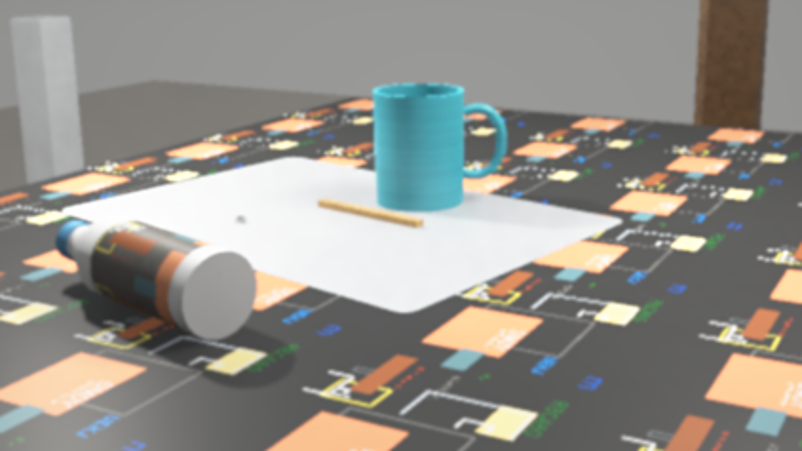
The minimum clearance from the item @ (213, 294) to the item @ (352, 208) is 23.0 cm.
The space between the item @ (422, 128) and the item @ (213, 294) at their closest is 26.4 cm.
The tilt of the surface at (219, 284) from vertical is 0°.
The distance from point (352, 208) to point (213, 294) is 30.6 cm.
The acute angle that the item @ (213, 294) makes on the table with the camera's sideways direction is 45°.
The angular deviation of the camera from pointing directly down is 74°.
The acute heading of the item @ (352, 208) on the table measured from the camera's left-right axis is 40°.
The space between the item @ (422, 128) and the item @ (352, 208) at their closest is 2.4 cm.
